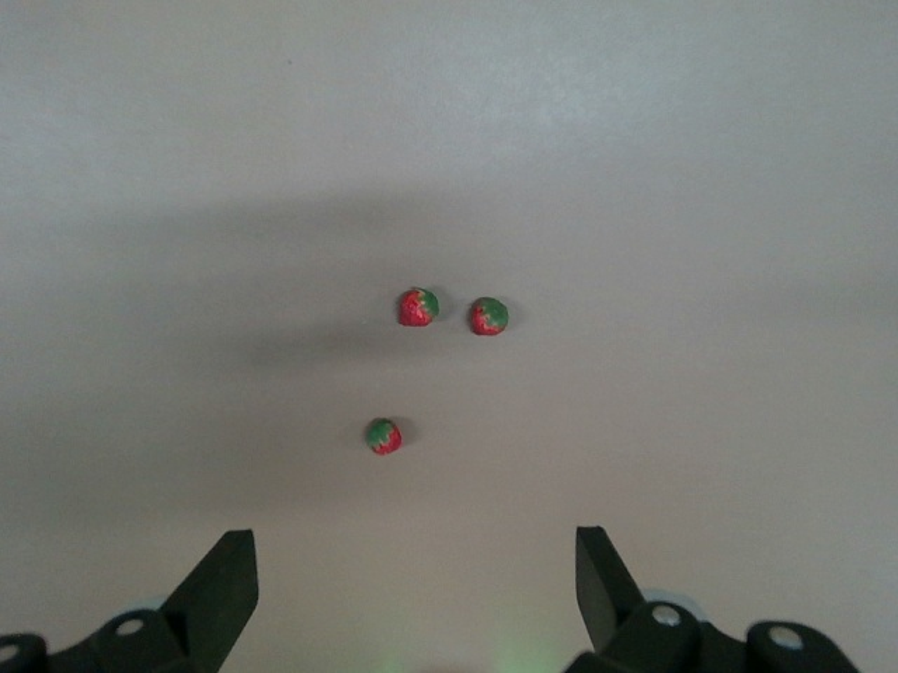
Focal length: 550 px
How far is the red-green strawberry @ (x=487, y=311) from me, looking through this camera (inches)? 18.4 inches.
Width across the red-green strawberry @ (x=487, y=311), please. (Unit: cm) 3.1 centimeters, roughly.
